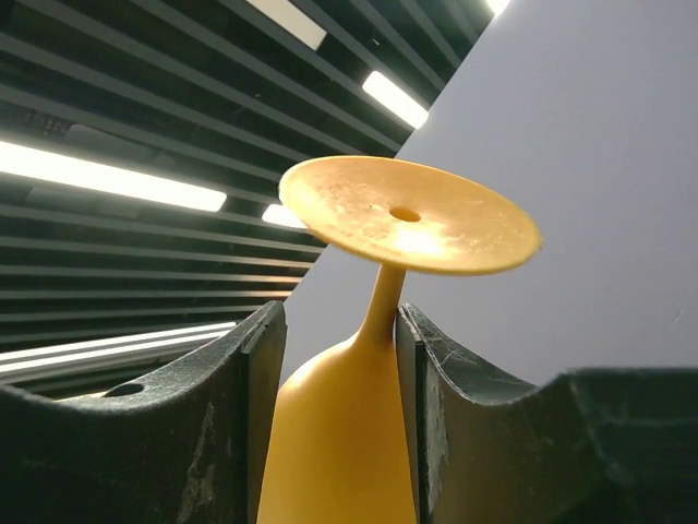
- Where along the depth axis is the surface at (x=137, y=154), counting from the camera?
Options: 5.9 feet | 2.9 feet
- 5.9 feet
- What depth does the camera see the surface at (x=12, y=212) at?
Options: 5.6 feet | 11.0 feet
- 5.6 feet
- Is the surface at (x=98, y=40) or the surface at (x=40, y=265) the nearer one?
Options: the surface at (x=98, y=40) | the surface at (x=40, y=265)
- the surface at (x=98, y=40)
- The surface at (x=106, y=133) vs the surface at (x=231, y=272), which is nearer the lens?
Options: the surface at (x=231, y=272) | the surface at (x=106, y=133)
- the surface at (x=106, y=133)
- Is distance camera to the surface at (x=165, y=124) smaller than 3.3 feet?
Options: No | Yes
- No
